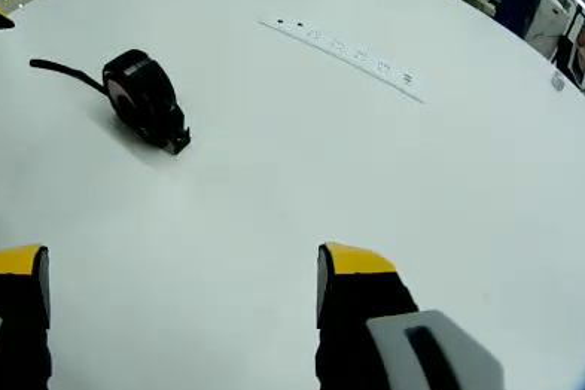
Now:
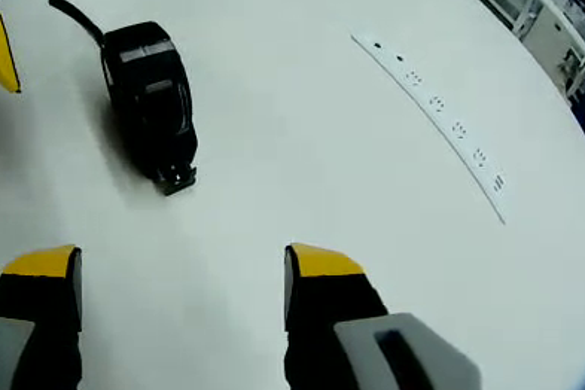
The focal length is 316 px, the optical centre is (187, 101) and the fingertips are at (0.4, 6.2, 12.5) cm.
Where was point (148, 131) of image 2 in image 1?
[153, 116]
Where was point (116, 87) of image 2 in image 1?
[125, 94]
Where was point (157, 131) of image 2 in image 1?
[159, 114]
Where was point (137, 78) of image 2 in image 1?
[140, 82]
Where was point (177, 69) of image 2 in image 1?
[160, 70]
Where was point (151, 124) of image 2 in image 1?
[155, 109]
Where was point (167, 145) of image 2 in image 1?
[165, 121]
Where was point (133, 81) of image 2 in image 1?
[137, 85]
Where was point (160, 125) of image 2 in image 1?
[160, 109]
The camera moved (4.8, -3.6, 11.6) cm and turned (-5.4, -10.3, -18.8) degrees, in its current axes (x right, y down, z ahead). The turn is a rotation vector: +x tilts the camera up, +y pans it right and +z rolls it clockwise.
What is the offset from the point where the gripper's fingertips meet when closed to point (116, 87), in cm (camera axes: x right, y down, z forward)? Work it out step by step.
Match in image 1: (125, 94)
Lens distortion: small
Corrected for the turn = (125, 94) rotated by (5.4, 10.3, 18.8) degrees = (192, 55)
Shift in x = 192 - 116 = 76 px
Pixels from centre = 192 - 187 = 5 px
Depth = (focal length * move right - pixels from centre * move ahead) / shift = (316 * 4.8 - 5 * 11.6) / 76 = (1516.8 - 58) / 76 = 1458.8 / 76 = 19.2 cm
Right of the camera = (x - centre x) * depth / focal length = (116 - 187) * 19.2 / 316 = -4.3 cm
Down from the camera = (y - centre y) * depth / focal length = (87 - 101) * 19.2 / 316 = -0.9 cm
From the fingertips = (right, down, depth) - fingertips = (-4.3, -0.9, 19.2) - (0.4, 6.2, 12.5) = (-4.7, -7.1, 6.7) cm
If I closed now, would that point be between the fingertips? no
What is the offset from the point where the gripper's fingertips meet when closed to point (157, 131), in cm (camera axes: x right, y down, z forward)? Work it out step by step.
Match in image 1: (159, 114)
Lens distortion: small
Corrected for the turn = (159, 114) rotated by (5.4, 10.3, 18.8) degrees = (217, 84)
Shift in x = 217 - 157 = 60 px
Pixels from centre = 217 - 187 = 30 px
Depth = (focal length * move right - pixels from centre * move ahead) / shift = (316 * 4.8 - 30 * 11.6) / 60 = (1516.8 - 348) / 60 = 1168.8 / 60 = 19.5 cm
Right of the camera = (x - centre x) * depth / focal length = (157 - 187) * 19.5 / 316 = -1.9 cm
Down from the camera = (y - centre y) * depth / focal length = (131 - 101) * 19.5 / 316 = 1.9 cm
From the fingertips = (right, down, depth) - fingertips = (-1.9, 1.9, 19.5) - (0.4, 6.2, 12.5) = (-2.3, -4.3, 7.0) cm
If I closed now, would that point be between the fingertips? no
